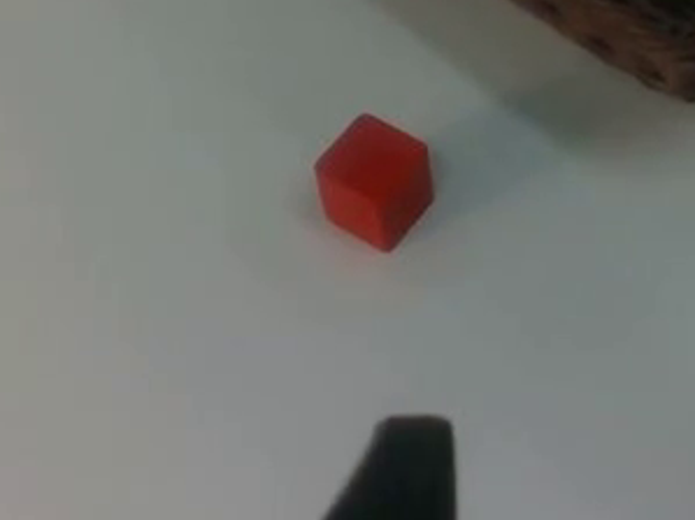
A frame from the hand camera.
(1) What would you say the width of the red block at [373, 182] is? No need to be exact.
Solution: Approx. 4 cm.
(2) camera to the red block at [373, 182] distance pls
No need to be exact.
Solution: Approx. 46 cm.
